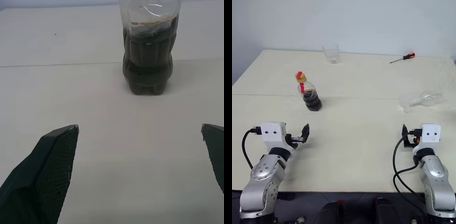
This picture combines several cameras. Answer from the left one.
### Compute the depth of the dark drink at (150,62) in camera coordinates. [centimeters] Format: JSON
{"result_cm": 19.8}

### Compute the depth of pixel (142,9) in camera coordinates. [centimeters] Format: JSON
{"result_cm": 17.5}

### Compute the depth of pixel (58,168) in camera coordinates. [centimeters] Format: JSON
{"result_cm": 7.5}

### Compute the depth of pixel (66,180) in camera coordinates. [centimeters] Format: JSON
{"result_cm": 8.3}

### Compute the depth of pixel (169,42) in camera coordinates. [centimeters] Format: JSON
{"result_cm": 18.5}

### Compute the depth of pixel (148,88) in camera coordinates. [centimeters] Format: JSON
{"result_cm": 22.5}

